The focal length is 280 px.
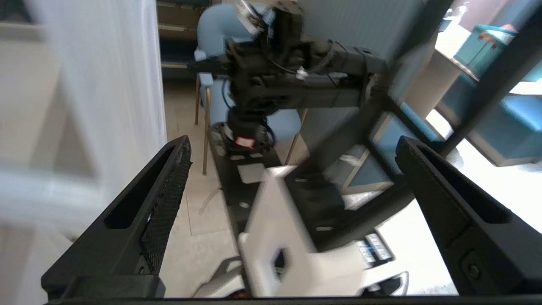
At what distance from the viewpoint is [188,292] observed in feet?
3.878

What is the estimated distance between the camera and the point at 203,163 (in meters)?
1.671

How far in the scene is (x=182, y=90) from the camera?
6.777 ft

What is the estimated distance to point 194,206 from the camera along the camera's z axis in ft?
4.817

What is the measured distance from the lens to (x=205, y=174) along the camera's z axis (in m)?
1.620

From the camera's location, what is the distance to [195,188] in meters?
1.542

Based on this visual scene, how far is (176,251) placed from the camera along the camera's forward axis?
128.5 cm

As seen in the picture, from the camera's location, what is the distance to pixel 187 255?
4.234ft
